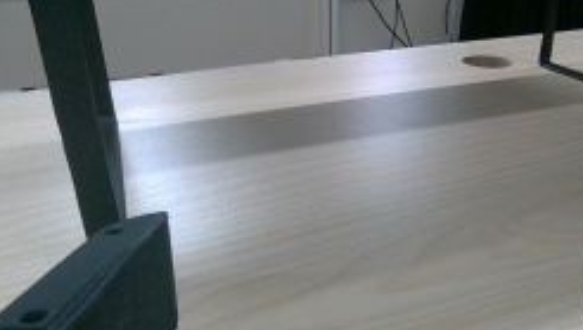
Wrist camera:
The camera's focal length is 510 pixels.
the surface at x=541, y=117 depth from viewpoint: 33.2 cm
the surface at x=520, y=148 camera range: 28.8 cm
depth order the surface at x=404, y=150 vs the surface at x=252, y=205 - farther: The surface at x=404, y=150
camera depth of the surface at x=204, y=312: 17.2 cm
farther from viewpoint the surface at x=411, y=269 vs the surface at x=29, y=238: The surface at x=29, y=238
